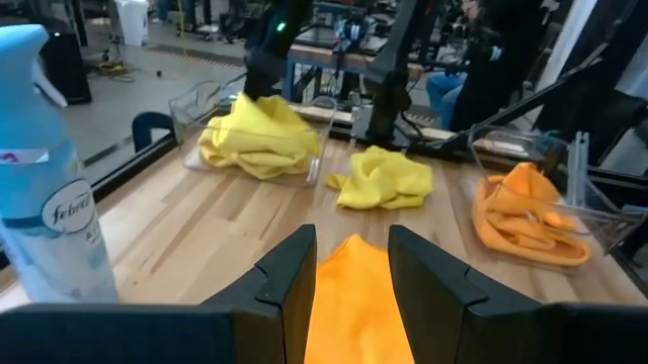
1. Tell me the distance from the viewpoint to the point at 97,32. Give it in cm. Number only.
419.1
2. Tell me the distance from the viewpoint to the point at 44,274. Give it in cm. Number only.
23.9
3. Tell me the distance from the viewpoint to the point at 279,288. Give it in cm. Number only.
6.5
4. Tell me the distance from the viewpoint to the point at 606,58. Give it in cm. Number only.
55.6
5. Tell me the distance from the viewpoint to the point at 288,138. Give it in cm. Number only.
49.9
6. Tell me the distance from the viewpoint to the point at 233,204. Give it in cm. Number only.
47.6
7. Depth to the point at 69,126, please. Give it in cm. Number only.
244.2
